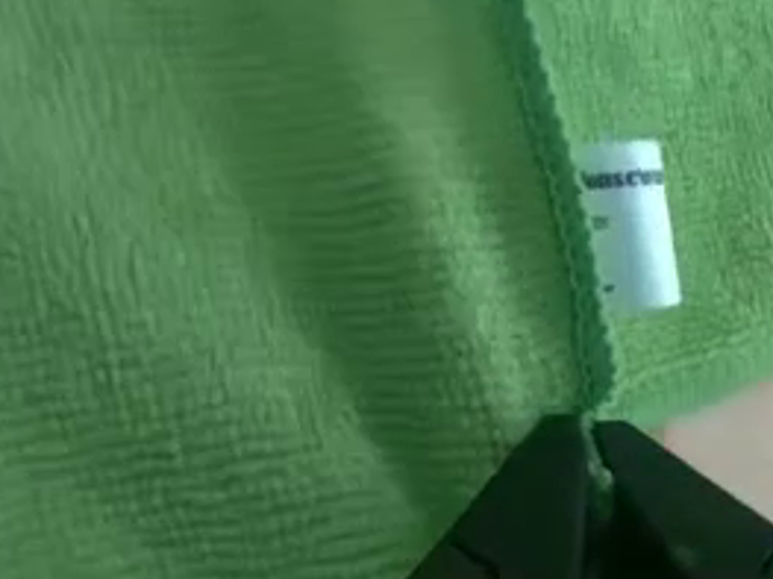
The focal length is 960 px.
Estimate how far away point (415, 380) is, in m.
0.124
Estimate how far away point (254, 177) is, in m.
0.122
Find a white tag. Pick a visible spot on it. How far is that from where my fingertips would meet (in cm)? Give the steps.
Where the fingertips would meet: pixel (613, 463), depth: about 10.9 cm
White tag: pixel (624, 177), depth: about 14.3 cm
Forward = object depth - fingertip depth = 14.3 - 10.9 = 3.4 cm
Right of the fingertips: about 0.5 cm
Down from the fingertips: about -3.7 cm
Straight-line distance = sqrt(forward^2 + right^2 + down^2) = sqrt(3.4^2 + 0.5^2 + (-3.7)^2) = 5.0 cm
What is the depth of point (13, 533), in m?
0.108
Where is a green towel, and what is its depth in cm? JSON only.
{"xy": [95, 310], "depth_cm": 11.1}
